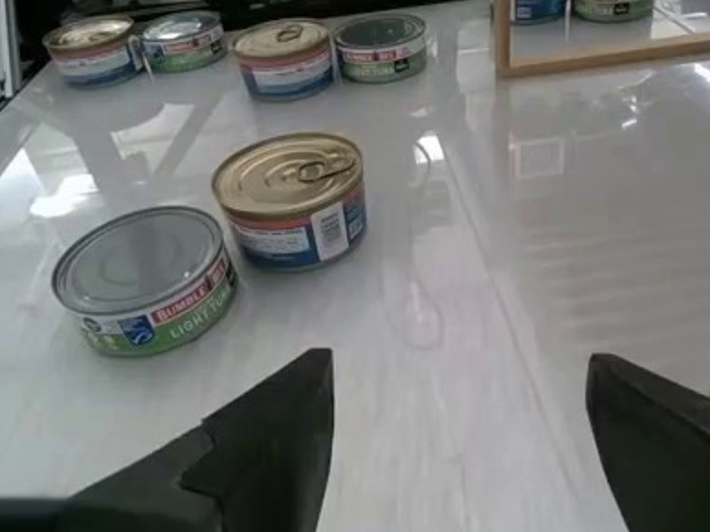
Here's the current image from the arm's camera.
The gold-lidded tin located at x=94, y=48 is approximately 3.0 inches in width.
